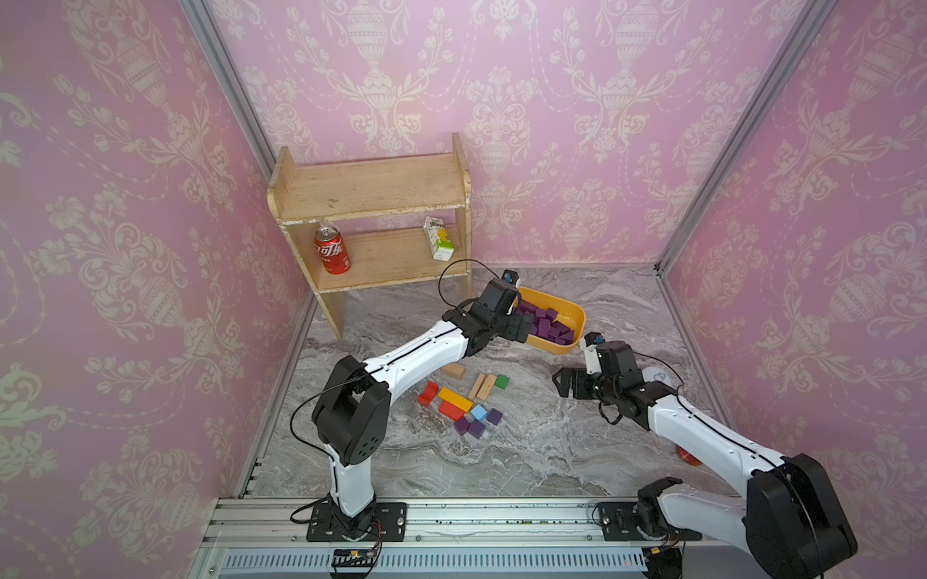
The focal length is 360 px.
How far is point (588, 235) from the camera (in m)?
1.168
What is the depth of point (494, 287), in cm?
66.7
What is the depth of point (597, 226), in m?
1.139
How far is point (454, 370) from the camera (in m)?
0.956
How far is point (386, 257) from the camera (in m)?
0.957
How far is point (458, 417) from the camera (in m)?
0.890
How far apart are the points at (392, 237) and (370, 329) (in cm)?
28.2
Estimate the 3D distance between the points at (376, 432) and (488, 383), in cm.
48.6
